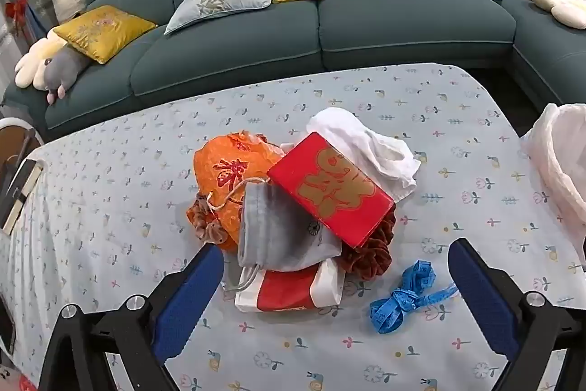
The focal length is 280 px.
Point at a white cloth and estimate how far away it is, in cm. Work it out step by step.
Location: (369, 147)
Edges: (321, 110), (416, 184)
Size in pixels = √((416 − 321)² + (184 − 110)²) = 120 px
Real size ≈ 13.3 cm
Distance from the camera = focal length × real size ÷ size in pixels = 280 × 13.3 ÷ 120 = 31.0 cm
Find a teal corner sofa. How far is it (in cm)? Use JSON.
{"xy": [332, 20], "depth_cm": 78.8}
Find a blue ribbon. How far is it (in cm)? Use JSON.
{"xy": [404, 292], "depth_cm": 22.2}
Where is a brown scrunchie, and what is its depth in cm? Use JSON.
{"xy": [373, 251], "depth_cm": 23.3}
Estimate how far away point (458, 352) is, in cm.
18.7
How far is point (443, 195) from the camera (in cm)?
29.6
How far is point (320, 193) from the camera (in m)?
0.218
